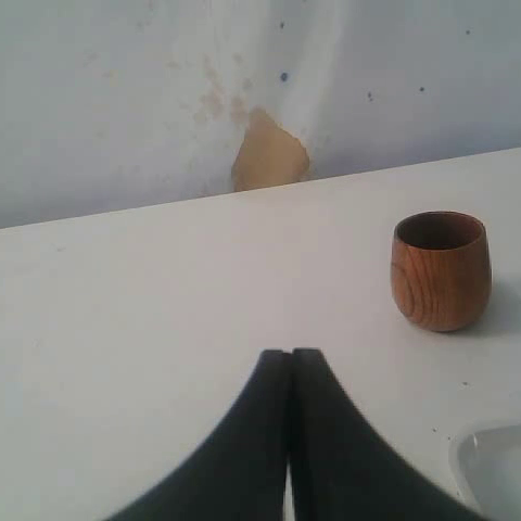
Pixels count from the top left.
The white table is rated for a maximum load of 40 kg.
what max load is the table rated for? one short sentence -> The table is rated for a maximum load of 40 kg.
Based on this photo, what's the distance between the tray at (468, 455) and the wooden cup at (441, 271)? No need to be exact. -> About 12 cm apart.
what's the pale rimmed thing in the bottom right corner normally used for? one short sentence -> It's normally used for holding or carrying items.
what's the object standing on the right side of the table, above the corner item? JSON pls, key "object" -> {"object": "wooden cup"}
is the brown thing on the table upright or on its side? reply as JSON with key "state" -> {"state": "upright"}
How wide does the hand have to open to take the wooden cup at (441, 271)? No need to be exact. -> Roughly 7 cm.
